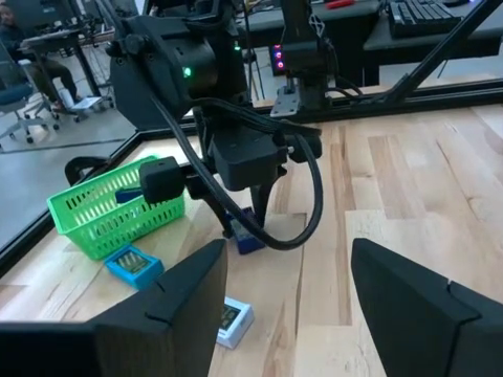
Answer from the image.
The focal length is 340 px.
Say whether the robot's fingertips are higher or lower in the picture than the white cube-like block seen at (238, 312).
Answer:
The robot's fingertips are higher in the picture.
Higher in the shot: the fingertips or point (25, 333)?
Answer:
The fingertips are higher in the shot.
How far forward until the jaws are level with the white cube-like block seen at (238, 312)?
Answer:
Approx. 13.0 cm.
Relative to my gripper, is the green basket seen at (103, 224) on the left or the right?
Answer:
Left, as far as I can tell.
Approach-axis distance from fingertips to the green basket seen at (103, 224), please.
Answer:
Close to 24.5 cm.
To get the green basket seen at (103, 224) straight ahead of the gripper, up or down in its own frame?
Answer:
It's down in the gripper's frame.
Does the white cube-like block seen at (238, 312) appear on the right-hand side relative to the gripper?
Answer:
No.
